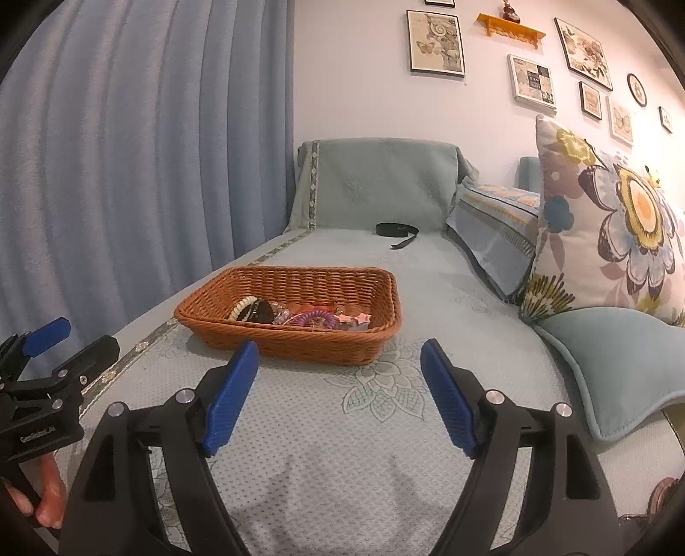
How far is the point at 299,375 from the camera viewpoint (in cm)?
28.6

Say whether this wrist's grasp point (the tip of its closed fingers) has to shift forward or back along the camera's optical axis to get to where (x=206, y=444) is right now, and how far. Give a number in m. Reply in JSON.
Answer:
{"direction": "back", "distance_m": 0.076}

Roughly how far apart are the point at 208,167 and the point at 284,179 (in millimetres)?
561

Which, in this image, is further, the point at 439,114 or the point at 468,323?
the point at 439,114

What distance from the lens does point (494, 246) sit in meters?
0.596

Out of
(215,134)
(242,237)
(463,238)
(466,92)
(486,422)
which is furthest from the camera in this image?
(466,92)

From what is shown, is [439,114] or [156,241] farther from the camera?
[439,114]

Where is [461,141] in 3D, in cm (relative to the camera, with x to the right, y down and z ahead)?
(62.6, -71.5, 115.0)

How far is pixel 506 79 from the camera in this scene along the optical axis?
939 millimetres

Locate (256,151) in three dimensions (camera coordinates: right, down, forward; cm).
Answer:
(-33.3, -48.7, 89.7)

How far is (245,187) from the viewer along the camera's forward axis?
0.903m

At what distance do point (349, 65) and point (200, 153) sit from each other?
3.327 feet

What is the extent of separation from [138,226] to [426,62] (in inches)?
58.51

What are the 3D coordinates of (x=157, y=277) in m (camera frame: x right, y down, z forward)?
(-0.469, 0.000, 0.551)

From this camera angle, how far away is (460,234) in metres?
0.926

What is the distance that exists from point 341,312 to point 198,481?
0.366 meters

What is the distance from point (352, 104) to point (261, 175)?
2.118 feet

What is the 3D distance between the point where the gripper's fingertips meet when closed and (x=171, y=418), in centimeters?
8.9

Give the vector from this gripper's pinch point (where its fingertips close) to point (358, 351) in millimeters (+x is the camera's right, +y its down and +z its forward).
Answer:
(16, 43, 147)

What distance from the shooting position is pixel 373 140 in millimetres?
1137

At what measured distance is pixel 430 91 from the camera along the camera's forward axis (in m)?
1.083

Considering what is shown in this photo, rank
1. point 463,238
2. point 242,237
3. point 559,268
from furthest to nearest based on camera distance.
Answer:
point 242,237 → point 463,238 → point 559,268

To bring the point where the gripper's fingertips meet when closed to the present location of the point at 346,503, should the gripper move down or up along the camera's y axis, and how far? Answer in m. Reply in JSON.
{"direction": "down", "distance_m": 0.135}

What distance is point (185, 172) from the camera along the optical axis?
605 millimetres

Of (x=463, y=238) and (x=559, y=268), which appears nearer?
(x=559, y=268)

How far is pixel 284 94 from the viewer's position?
110.7 centimetres
